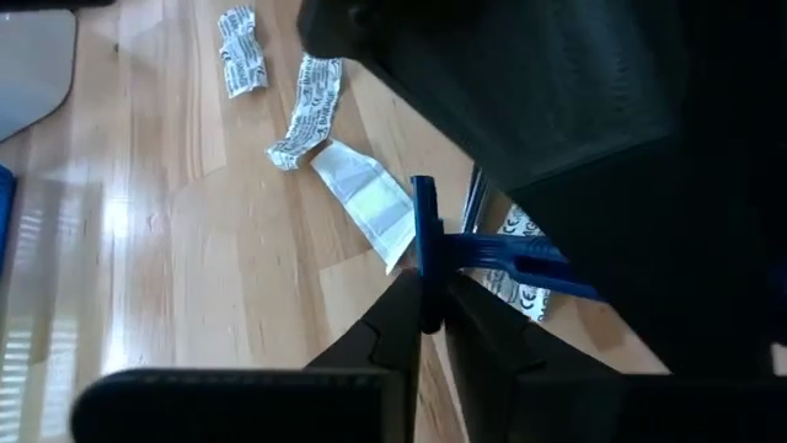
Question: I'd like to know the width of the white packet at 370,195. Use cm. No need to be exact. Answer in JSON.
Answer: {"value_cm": 3}

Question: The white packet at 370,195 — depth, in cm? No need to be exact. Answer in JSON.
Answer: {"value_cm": 20}

